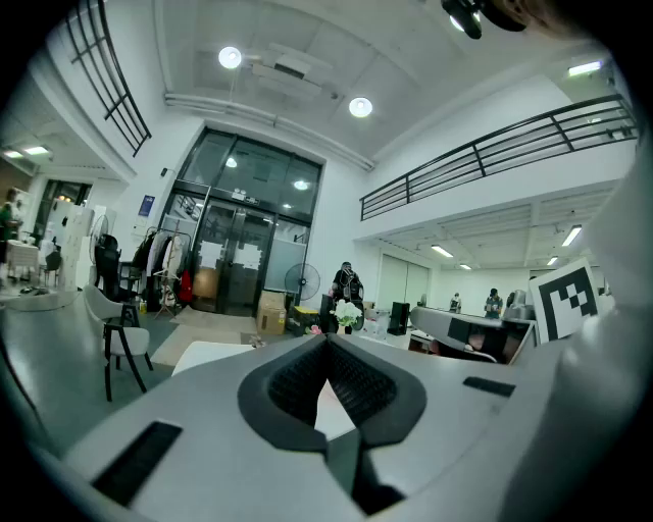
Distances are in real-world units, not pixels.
How far do you reckon the spot at pixel (256, 277) is from the spot at pixel (413, 177)?
=> 14.6 ft
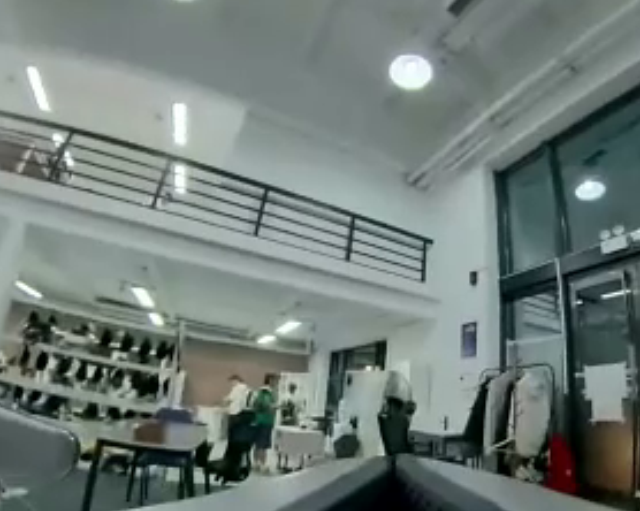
How far do you reckon the spot at pixel (166, 79) is from the spot at pixel (466, 433)?
=> 21.7 ft
